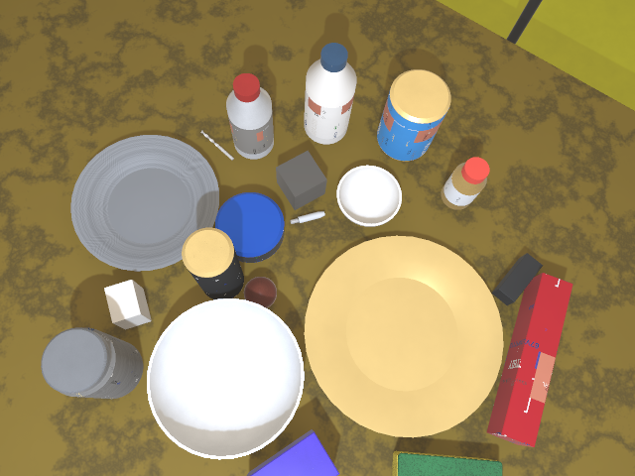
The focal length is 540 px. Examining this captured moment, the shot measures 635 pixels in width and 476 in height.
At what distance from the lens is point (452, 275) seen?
68.0cm

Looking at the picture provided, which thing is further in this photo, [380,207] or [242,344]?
[380,207]

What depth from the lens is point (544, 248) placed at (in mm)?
710

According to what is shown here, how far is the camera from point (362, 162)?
0.735 metres

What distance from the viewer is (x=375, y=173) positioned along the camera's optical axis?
0.713 metres

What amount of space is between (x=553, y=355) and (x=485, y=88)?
0.386 meters

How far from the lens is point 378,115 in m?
0.758

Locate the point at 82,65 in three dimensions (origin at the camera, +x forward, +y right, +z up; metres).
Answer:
(0.760, -0.329, 0.242)

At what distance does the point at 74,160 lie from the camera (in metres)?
0.716

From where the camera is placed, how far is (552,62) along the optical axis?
59.89 inches

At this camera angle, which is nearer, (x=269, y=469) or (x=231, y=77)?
(x=269, y=469)

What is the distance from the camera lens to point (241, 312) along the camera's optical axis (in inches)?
24.73

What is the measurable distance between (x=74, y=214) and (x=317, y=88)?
0.336 meters

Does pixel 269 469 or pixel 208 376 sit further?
pixel 208 376

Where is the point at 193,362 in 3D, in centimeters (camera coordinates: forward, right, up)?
(63.7, -14.5, -14.6)

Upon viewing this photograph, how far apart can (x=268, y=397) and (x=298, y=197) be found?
0.241m

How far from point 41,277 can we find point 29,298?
0.096 feet
